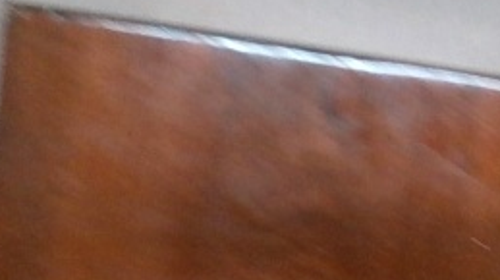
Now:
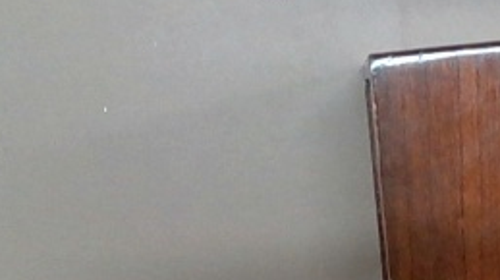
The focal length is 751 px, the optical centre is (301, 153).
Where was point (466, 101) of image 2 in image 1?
[88, 75]
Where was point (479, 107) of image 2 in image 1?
[101, 85]
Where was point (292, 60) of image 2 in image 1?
[90, 1]
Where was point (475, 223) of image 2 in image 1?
[72, 206]
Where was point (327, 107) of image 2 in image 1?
hidden
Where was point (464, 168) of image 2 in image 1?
[72, 146]
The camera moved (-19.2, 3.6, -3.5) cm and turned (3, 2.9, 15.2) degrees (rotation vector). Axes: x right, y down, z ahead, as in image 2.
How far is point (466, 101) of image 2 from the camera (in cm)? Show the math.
Same point in image 1: (88, 75)
Lens distortion: small
Without the rotation = (88, 75) rotated by (-3, -2.9, -15.2) degrees = (39, 178)
Disparity in x = 39 − 466 = -427 px
Pixels from centre = 39 − 301 = -262 px
Depth = (focal length × move right − pixels from centre × move ahead) / disparity = (751 × (-19.2) − (-262) × (-3.5)) / (-427) = (-14419.2 − 917) / (-427) = -15336.2 / (-427) = 35.9 cm
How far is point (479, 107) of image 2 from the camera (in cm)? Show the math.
Same point in image 1: (101, 85)
Lens distortion: small
Without the rotation = (101, 85) rotated by (-3, -2.9, -15.2) degrees = (55, 184)
Disparity in x = 55 − 479 = -424 px
Pixels from centre = 55 − 301 = -246 px
Depth = (focal length × move right − pixels from centre × move ahead) / disparity = (751 × (-19.2) − (-246) × (-3.5)) / (-424) = (-14419.2 − 861) / (-424) = -15280.2 / (-424) = 36.0 cm
